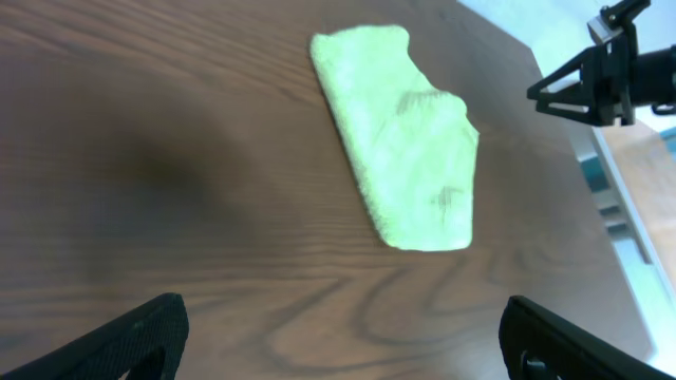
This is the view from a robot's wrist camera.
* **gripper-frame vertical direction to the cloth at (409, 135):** down
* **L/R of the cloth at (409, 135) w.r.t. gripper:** right
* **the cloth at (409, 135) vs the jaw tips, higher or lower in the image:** higher
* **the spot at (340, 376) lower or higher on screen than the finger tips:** lower
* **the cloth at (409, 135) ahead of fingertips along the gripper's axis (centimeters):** 36.2
